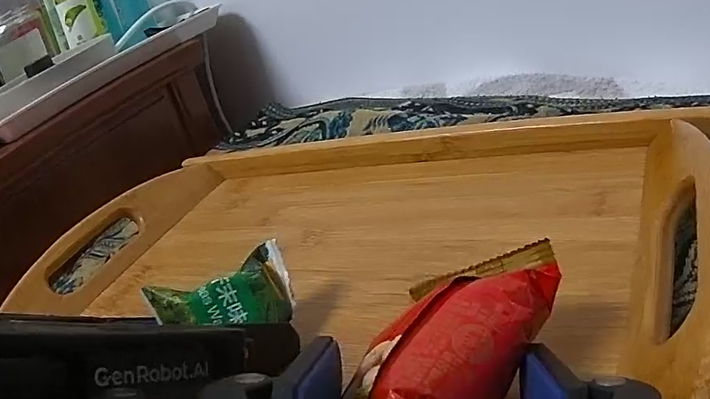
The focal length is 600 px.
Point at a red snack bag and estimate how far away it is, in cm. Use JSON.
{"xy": [429, 384], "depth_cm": 12.0}
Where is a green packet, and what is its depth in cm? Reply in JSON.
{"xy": [253, 295], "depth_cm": 21.8}
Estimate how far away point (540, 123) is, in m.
0.316
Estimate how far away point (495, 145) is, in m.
0.326
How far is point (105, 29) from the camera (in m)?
0.586
